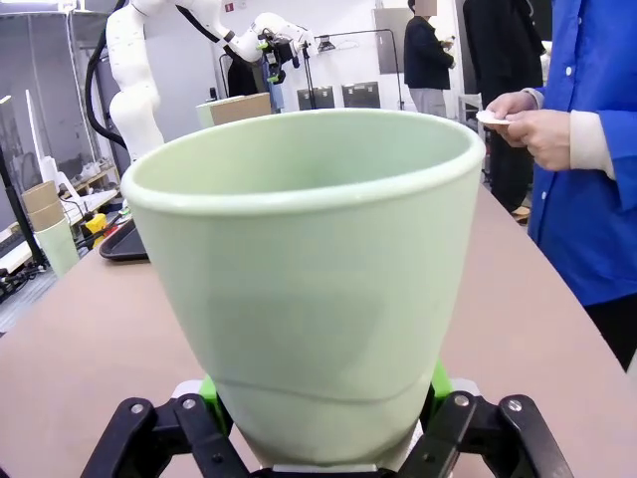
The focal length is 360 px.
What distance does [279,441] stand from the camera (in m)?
0.092

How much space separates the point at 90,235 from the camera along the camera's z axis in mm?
860

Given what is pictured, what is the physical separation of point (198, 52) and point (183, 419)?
4504mm

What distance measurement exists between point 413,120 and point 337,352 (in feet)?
0.231

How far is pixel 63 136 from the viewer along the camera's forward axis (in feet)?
9.034

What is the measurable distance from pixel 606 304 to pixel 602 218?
12.8 centimetres

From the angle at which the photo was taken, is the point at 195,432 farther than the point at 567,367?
No

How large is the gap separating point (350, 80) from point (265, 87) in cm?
97.2

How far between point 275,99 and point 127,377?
4031 mm

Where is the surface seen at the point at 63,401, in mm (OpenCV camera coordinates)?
(-205, 120, 213)

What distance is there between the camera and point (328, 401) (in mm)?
78

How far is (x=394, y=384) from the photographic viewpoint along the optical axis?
0.267ft

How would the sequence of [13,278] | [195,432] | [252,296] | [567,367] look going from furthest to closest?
[13,278] → [567,367] → [195,432] → [252,296]

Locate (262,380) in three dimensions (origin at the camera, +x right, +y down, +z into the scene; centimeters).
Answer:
(-1.4, 2.9, 7.6)

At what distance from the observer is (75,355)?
0.266 metres

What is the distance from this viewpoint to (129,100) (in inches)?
30.56

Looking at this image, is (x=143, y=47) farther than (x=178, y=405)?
Yes

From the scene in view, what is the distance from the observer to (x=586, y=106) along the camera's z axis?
369 mm

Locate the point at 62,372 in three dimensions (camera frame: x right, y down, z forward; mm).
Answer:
(-229, 108, 244)

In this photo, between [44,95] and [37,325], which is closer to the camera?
[37,325]

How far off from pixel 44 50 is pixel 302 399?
3.848 meters

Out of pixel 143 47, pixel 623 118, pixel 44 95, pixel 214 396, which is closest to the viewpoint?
pixel 214 396

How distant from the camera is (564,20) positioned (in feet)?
1.246
